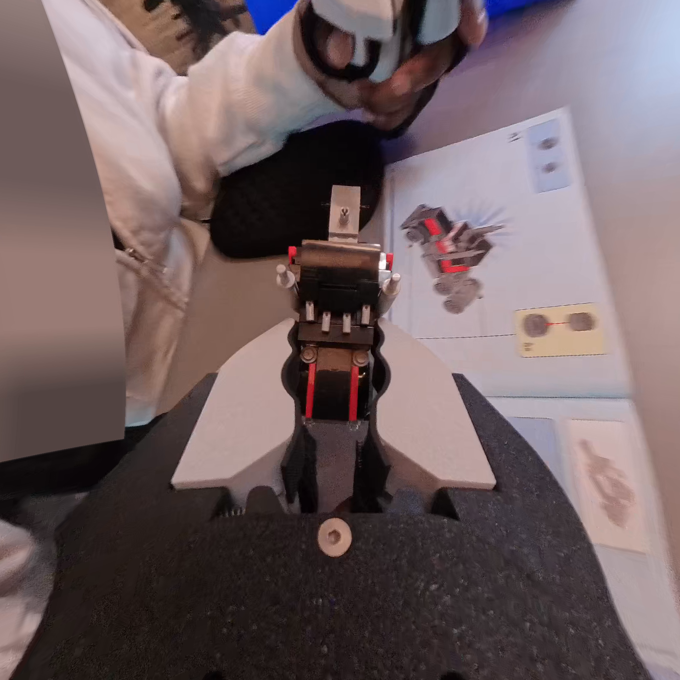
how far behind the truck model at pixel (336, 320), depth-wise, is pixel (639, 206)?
0.042 metres

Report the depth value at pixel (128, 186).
0.223 metres

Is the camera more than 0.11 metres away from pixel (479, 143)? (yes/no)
yes

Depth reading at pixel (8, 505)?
0.456 metres

